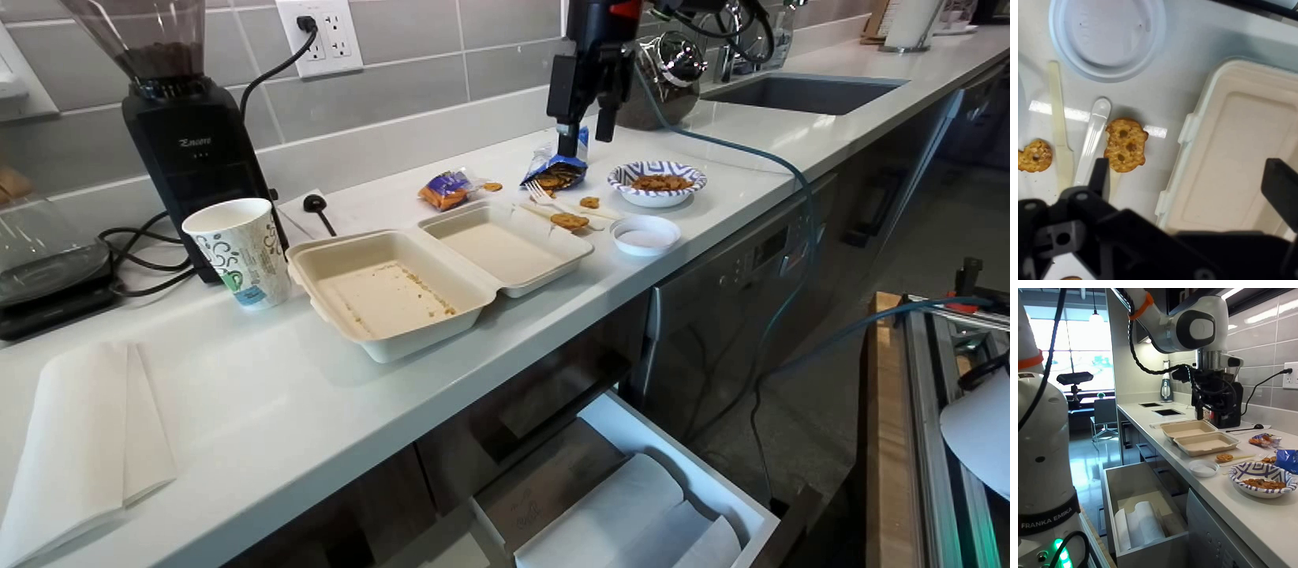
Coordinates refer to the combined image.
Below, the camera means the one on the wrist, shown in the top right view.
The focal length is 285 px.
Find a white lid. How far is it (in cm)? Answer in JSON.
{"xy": [1108, 72], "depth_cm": 25.4}
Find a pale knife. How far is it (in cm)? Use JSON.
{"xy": [1057, 112], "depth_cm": 27.4}
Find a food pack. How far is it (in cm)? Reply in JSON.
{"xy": [1231, 156], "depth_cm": 30.5}
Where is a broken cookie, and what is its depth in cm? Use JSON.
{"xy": [1032, 156], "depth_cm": 28.7}
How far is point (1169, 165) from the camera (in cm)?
30.7
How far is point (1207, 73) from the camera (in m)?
0.267
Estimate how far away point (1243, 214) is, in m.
0.339
